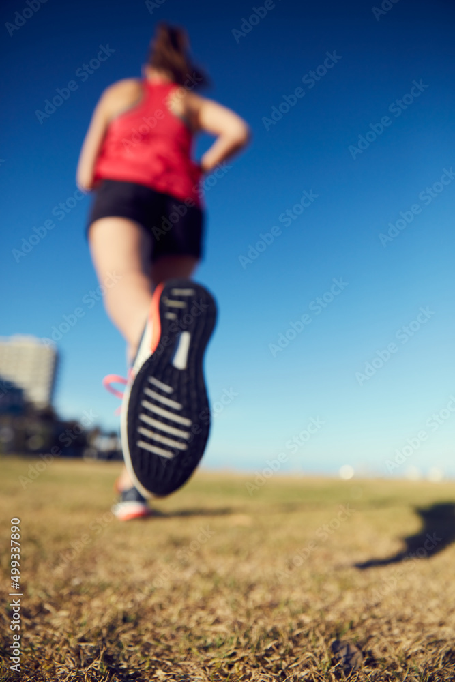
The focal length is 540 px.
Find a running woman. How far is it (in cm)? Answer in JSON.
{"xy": [155, 258], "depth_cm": 180.4}
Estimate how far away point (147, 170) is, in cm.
172.8
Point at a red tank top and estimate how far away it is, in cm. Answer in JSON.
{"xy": [151, 146], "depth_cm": 177.3}
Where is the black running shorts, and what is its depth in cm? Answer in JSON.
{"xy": [152, 217], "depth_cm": 168.9}
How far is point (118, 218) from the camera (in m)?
1.635
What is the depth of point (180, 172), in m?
1.795
